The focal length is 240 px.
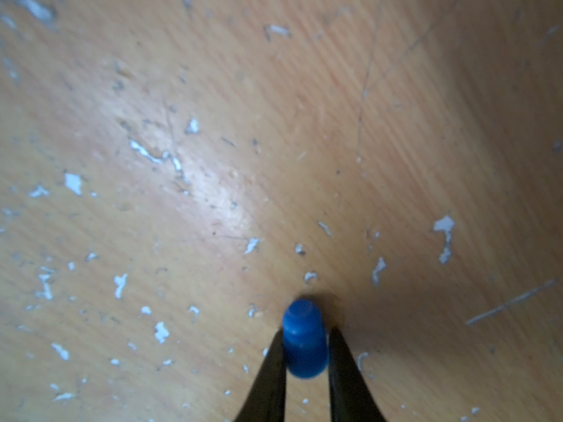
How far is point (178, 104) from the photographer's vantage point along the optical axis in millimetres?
65

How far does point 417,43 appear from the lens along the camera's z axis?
2.05 inches

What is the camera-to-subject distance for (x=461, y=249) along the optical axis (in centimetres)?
7.0

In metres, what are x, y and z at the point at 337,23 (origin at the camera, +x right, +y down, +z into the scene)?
(0.013, -0.040, 0.053)

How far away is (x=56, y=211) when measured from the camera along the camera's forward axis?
0.083 metres

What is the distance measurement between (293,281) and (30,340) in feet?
0.389

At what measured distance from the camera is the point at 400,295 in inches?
3.15

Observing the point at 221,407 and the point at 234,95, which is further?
the point at 221,407

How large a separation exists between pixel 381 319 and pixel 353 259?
2.8cm

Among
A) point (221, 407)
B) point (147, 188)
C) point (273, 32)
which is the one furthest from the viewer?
point (221, 407)

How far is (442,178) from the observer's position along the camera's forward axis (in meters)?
0.063

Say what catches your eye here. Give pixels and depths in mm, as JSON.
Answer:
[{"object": "stopper", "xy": [305, 338], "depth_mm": 79}]

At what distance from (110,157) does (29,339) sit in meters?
0.096

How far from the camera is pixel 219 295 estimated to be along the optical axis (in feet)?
0.292

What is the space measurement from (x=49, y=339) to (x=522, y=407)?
0.679 feet

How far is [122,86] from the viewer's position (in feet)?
0.213

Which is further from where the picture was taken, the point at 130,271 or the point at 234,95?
the point at 130,271

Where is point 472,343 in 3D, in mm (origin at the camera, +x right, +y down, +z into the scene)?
(74, 48, 85)
